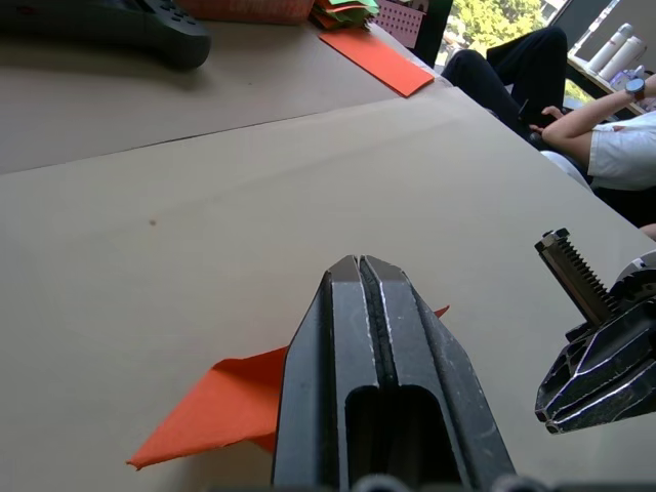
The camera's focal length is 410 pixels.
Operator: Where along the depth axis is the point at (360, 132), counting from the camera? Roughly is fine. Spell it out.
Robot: Seventeen inches
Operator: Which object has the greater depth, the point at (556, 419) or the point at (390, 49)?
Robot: The point at (390, 49)
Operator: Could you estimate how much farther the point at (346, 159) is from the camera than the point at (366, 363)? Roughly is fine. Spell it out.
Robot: Twelve inches
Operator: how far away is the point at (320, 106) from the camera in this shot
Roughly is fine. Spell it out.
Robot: Seventeen inches
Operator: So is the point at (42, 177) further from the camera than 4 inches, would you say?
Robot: Yes
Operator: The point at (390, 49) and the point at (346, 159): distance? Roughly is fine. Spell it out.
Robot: Fifteen inches
